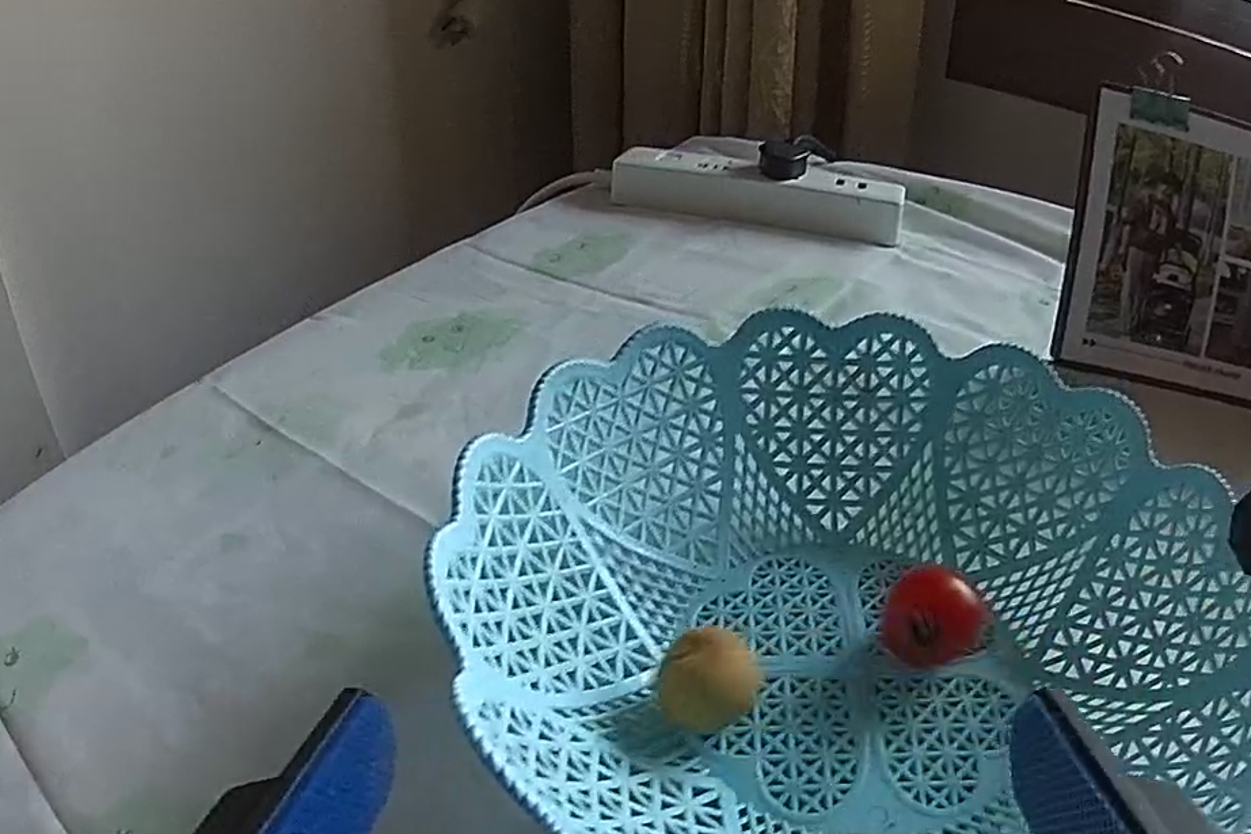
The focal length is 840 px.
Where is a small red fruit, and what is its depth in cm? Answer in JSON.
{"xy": [934, 621], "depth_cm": 21.4}
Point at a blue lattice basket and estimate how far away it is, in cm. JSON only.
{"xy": [760, 480], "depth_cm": 27.3}
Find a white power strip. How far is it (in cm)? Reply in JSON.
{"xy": [836, 198], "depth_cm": 48.9}
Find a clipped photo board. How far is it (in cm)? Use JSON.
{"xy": [1243, 266], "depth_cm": 35.3}
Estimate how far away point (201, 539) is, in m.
0.252
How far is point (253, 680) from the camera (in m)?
0.209
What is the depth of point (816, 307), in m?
0.408
